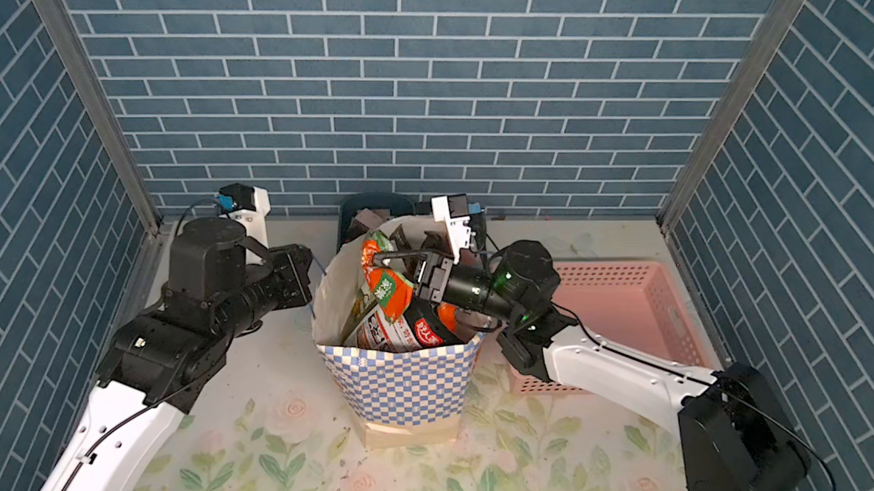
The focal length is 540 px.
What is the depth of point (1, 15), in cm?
79.9
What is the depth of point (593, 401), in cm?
95.3
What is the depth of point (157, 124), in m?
1.085
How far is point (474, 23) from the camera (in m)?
0.927
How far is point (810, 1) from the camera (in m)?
0.868
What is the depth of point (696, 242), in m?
1.190
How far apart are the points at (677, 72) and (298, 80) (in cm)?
70.6
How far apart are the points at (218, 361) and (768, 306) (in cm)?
94.1
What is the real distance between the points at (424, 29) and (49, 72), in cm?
63.6
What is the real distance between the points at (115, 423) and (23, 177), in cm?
59.5
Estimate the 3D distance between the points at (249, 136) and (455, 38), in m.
0.453
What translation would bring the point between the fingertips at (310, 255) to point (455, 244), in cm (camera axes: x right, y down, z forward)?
18.7, -1.4, 0.8
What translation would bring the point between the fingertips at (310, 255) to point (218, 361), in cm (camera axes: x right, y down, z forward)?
-5.5, 10.1, -19.9
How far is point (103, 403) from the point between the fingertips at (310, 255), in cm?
31.3
